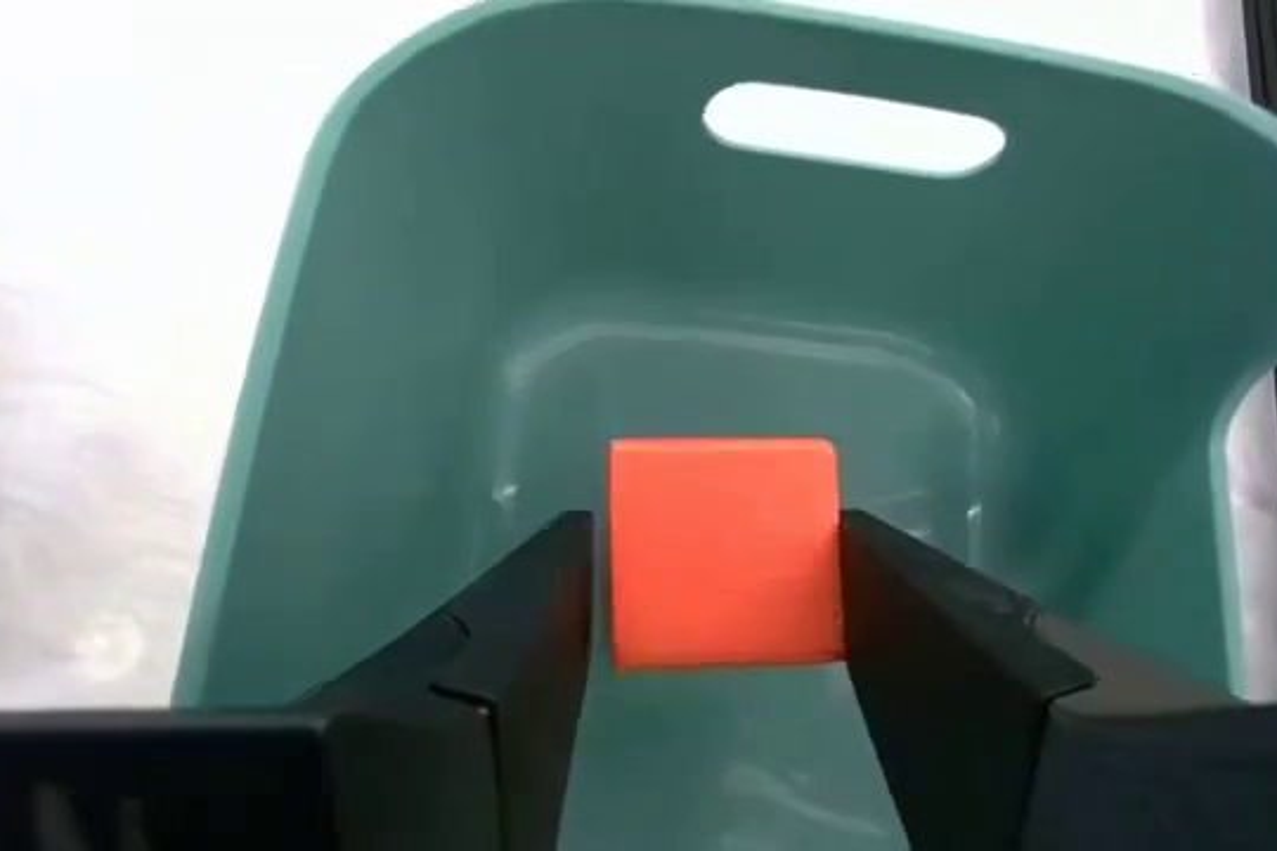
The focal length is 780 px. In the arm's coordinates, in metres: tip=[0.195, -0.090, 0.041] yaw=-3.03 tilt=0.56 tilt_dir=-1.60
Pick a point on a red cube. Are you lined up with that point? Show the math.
Red cube: at (720, 549)
Going straight down, the gripper lands at: (731, 551)
Gap right in the image: about -0.004 m
Gap up in the image: about 0.000 m
Image right, in the arm's axes = (cos(yaw), sin(yaw)) = (cos(-3.03), sin(-3.03)) = (-0.994, -0.111)
Image up, in the arm's axes = (-sin(yaw), cos(yaw)) = (0.111, -0.994)
Move = gap right * image right + gap up * image up = -0.004 * (-0.994, -0.111) + 0.000 * (0.111, -0.994) = (0.004, 0.000) m
Goal = tip + move = (0.195, -0.090) + (0.004, 0.000) = (0.199, -0.090) m
Length of the move = sqrt(0.004^2 + 0.000^2) = 0.004 m
Lined up (within 0.02 m)? 0.004 < 0.02, so yes
